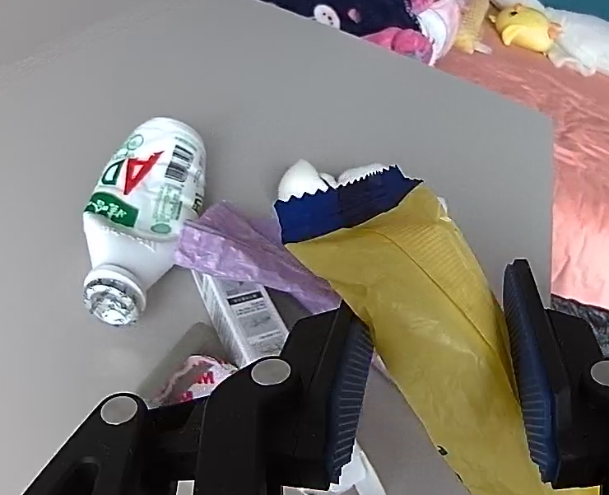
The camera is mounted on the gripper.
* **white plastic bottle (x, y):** (146, 208)
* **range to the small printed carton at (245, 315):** 0.250 m
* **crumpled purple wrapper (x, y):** (245, 258)
